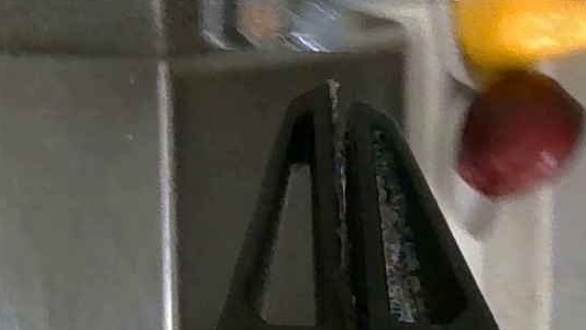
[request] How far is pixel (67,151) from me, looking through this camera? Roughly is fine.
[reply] 49 cm
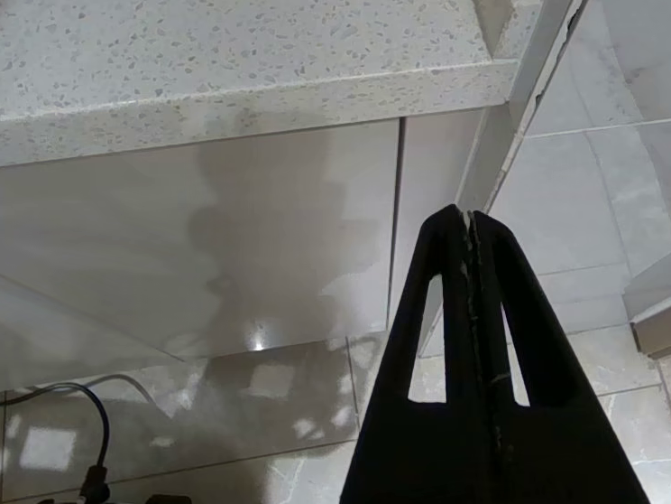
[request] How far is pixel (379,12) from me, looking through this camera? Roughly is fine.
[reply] 28 cm
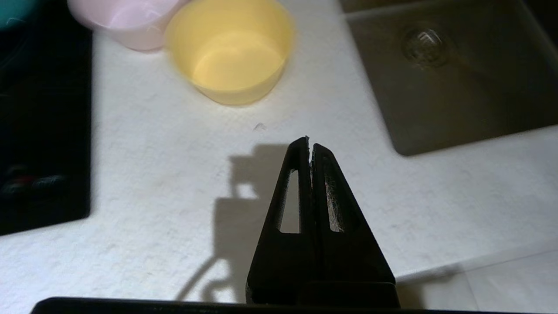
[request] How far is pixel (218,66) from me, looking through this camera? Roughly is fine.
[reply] 31 cm
